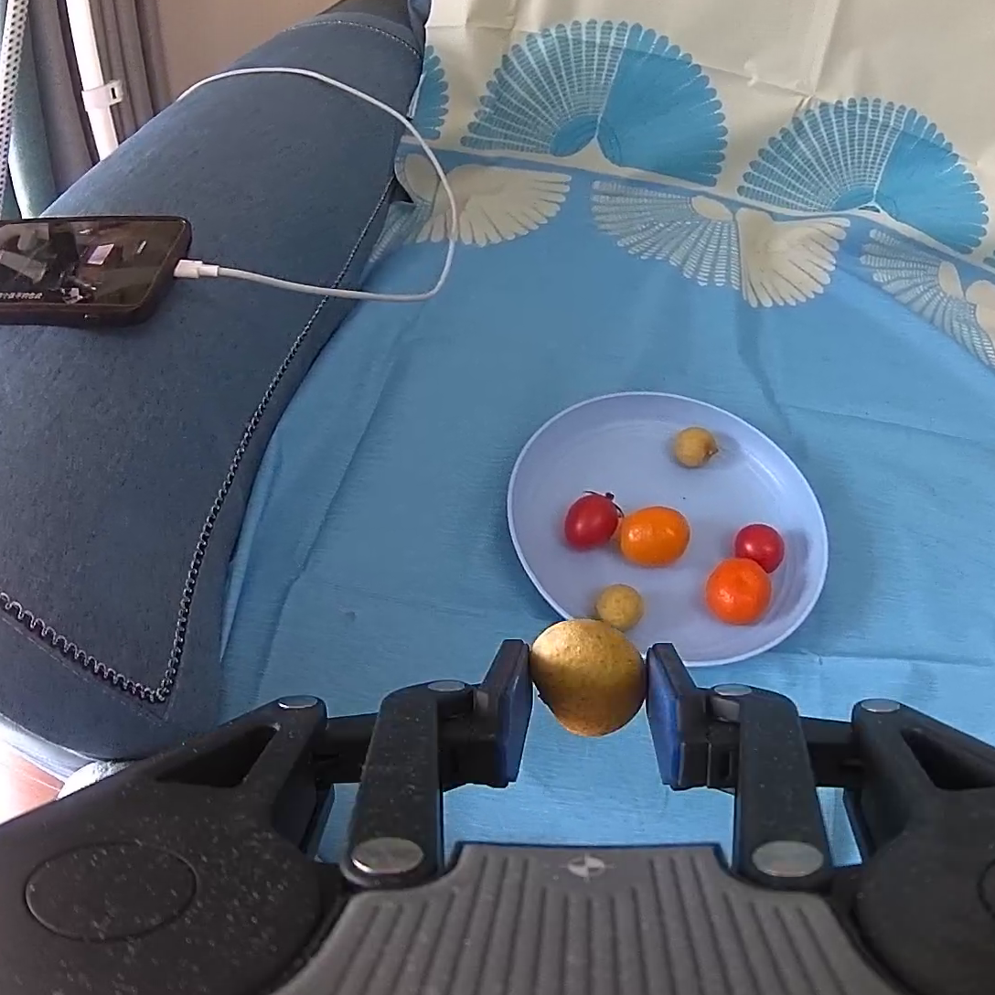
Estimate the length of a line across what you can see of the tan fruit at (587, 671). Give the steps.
Real size ≈ 2.5 cm
Edge pixels: (553, 625), (626, 723)
Size in pixels = √((626 − 553)² + (723 − 625)²) = 122 px
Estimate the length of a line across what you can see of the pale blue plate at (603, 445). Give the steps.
Real size ≈ 19.4 cm
Edge pixels: (517, 459), (821, 589)
Size in pixels = √((821 − 517)² + (589 − 459)²) = 331 px
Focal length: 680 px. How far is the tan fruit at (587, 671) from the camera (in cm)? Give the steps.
Distance from the camera = focal length × real size / size in pixels = 680 × 2.5 / 122 = 13.9 cm
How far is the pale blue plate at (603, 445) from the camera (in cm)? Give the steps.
Distance from the camera = focal length × real size / size in pixels = 680 × 19.4 / 331 = 39.9 cm
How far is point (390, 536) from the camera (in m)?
0.378
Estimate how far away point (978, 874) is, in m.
0.052
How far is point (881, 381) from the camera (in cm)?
53.1
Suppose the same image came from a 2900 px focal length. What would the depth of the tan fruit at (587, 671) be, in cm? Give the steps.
Distance from the camera = focal length × real size / size in pixels = 2900 × 2.5 / 122 = 59.4 cm
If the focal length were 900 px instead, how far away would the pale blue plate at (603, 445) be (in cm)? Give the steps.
Distance from the camera = focal length × real size / size in pixels = 900 × 19.4 / 331 = 52.7 cm
